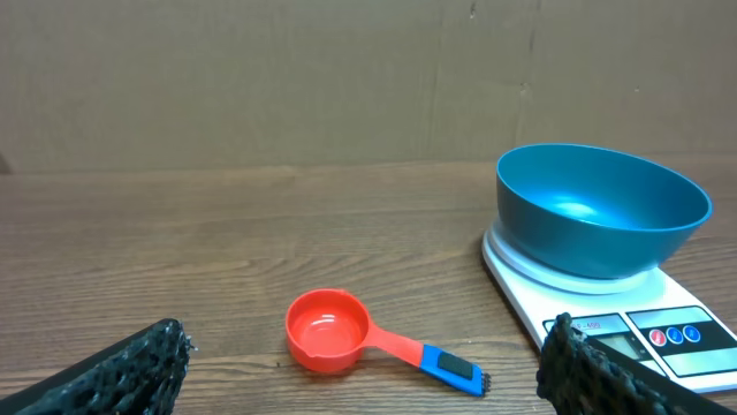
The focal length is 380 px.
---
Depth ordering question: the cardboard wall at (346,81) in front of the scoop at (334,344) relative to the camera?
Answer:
No.
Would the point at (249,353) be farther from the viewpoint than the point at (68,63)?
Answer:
No.
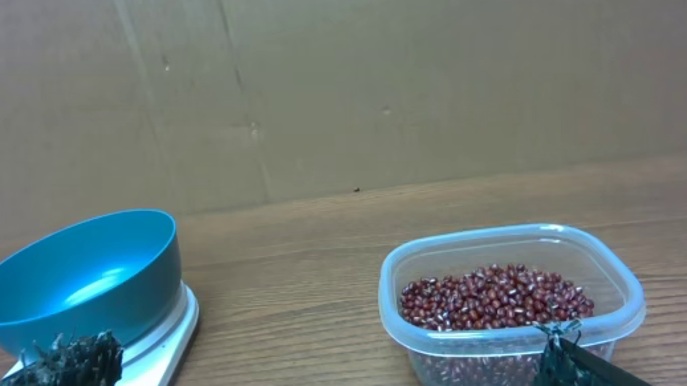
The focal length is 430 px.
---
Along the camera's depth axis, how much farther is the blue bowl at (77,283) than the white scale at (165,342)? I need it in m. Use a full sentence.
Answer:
Seen from the camera, the blue bowl at (77,283) lies further off than the white scale at (165,342) by about 0.059 m.
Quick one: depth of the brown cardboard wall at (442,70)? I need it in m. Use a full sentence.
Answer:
The scene depth at the brown cardboard wall at (442,70) is 0.565 m.
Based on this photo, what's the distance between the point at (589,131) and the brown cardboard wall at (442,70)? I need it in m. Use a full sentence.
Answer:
A string stretched from the point at (589,131) to the brown cardboard wall at (442,70) would measure 0.216 m.
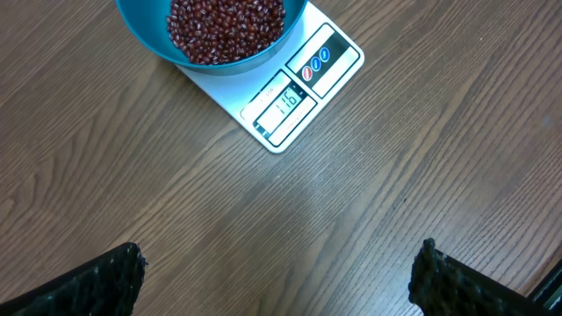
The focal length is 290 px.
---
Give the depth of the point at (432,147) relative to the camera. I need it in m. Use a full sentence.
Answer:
The estimated depth of the point at (432,147) from the camera is 0.324 m.
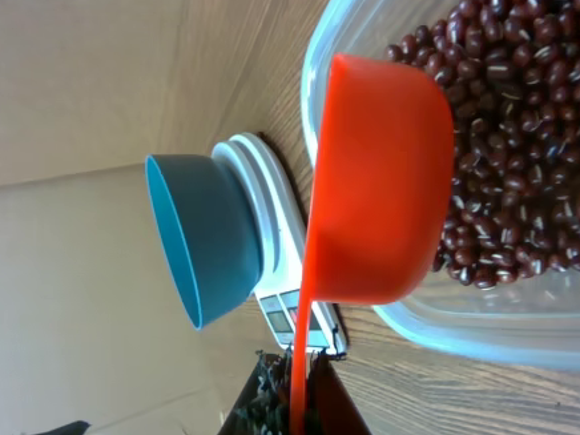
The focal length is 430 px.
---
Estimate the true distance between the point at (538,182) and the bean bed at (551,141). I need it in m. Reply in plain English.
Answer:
Straight-line distance, the point at (538,182) to the bean bed at (551,141): 0.013 m.
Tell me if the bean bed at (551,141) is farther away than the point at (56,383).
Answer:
No.
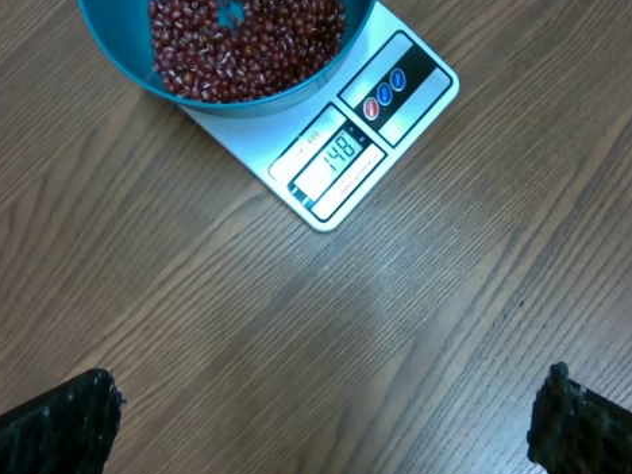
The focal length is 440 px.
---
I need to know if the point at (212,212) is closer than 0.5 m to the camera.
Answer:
Yes.
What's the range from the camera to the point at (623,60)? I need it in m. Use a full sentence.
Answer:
The scene depth at the point at (623,60) is 0.324 m.
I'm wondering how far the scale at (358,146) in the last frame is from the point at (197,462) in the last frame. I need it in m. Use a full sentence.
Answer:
The segment joining the point at (197,462) in the last frame and the scale at (358,146) in the last frame has a length of 0.254 m.
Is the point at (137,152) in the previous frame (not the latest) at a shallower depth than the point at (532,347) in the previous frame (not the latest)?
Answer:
No.
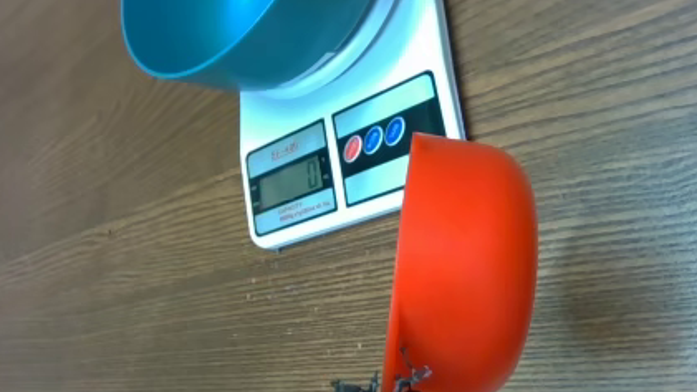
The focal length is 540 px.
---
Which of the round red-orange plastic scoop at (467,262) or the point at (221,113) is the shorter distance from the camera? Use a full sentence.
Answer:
In this photo, of the round red-orange plastic scoop at (467,262) and the point at (221,113), the one closer to the camera is the round red-orange plastic scoop at (467,262).
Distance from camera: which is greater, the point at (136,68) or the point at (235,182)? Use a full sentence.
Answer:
Between the point at (136,68) and the point at (235,182), the one lying at greater depth is the point at (136,68).
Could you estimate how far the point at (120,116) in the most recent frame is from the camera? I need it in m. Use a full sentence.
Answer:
From where the picture was taken, the point at (120,116) in the most recent frame is about 0.529 m away.
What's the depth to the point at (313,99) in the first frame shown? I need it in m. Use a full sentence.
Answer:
The depth of the point at (313,99) in the first frame shown is 0.564 m.
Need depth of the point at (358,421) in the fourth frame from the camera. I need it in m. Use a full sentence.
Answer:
The range from the camera to the point at (358,421) in the fourth frame is 0.065 m.
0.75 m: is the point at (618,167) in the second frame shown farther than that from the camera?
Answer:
No.
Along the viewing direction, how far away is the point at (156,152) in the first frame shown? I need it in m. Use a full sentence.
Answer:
Relative to the camera, the point at (156,152) in the first frame shown sits at a depth of 0.577 m.
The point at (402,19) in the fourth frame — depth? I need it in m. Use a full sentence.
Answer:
The scene depth at the point at (402,19) in the fourth frame is 0.136 m.
